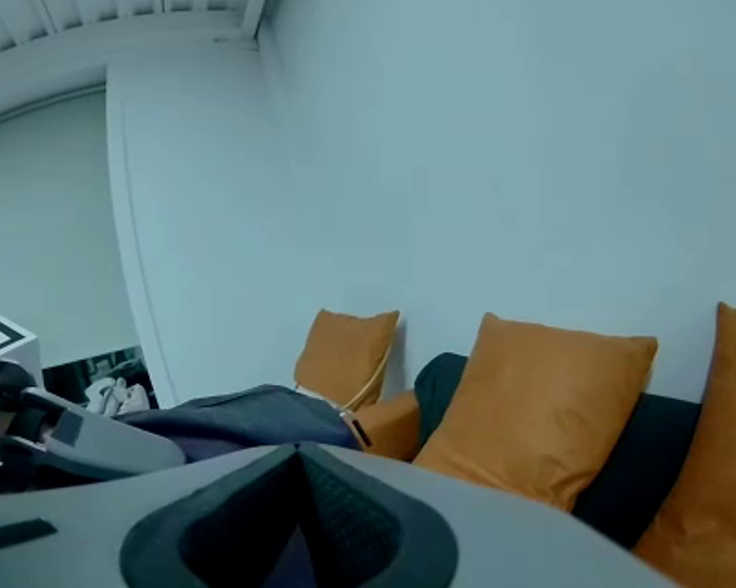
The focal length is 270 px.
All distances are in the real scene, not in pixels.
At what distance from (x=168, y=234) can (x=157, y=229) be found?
69mm

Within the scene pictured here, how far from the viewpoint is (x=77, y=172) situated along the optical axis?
1.021 metres

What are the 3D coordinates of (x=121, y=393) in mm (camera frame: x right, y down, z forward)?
(-1309, 546, 1052)

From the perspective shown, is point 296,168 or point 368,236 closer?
point 368,236

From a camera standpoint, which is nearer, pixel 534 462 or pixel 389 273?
pixel 534 462

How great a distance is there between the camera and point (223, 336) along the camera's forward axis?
1338 mm

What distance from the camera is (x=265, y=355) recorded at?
1.452 metres

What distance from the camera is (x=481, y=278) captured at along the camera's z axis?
77.4cm

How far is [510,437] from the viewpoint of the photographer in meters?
0.454

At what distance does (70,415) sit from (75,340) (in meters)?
1.802

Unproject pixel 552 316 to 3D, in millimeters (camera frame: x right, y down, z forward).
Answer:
(443, 49, 631)

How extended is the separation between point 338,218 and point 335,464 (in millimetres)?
1189

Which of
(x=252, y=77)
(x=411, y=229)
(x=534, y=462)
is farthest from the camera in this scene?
(x=252, y=77)

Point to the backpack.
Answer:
[243,420]

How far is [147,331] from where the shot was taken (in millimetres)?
1137

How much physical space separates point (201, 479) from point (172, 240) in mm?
1546

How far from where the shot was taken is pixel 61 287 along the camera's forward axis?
978 mm

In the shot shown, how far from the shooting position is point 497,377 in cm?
53.8
